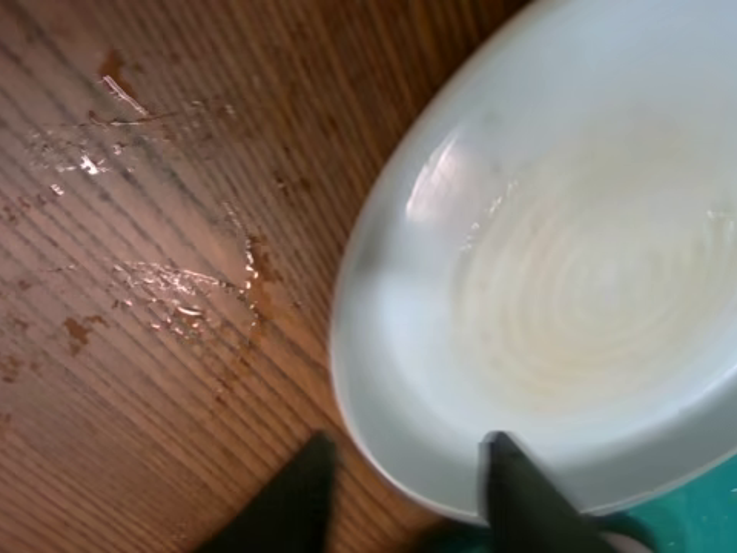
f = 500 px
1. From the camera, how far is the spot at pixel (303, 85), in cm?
Around 13.2 cm
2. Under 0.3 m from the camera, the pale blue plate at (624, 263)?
Yes
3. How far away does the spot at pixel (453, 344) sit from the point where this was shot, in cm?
Around 17.7 cm
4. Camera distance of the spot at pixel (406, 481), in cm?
Around 19.9 cm
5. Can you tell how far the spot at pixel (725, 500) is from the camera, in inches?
Around 10.0 in
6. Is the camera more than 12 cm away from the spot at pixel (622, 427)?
Yes
